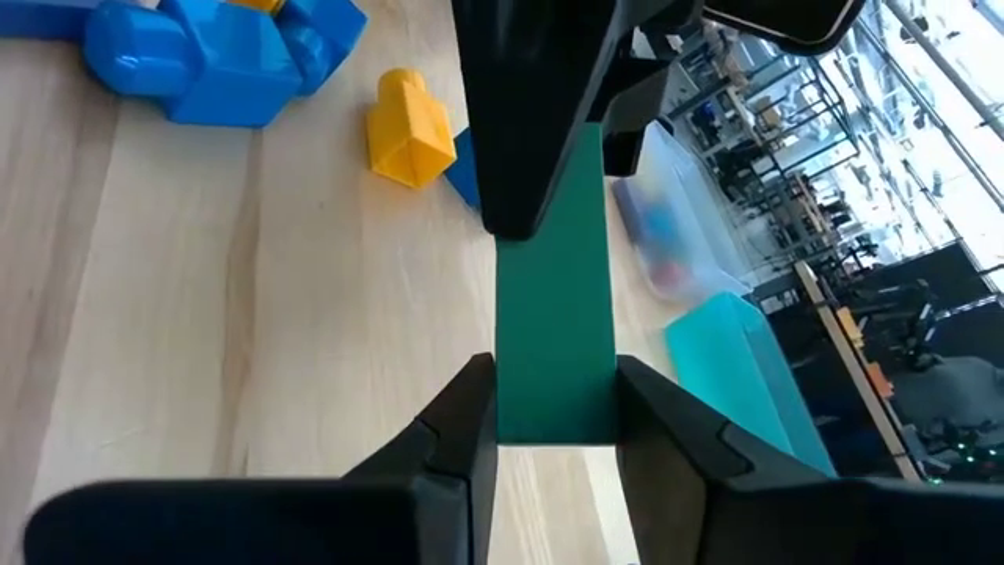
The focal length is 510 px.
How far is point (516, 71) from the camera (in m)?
0.103
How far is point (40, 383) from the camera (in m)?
0.122
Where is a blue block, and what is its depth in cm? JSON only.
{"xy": [322, 24], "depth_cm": 22.1}
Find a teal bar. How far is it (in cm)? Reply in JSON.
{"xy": [556, 353], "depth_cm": 10.0}
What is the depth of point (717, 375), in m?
0.425
